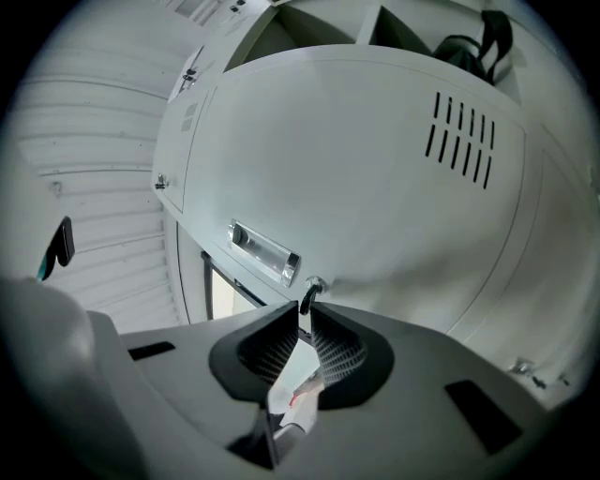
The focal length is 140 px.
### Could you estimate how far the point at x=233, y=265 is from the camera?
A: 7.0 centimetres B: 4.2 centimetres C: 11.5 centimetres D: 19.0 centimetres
D

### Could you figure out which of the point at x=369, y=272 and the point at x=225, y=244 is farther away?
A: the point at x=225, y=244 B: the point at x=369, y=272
A

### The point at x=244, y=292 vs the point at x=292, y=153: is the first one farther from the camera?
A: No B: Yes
B

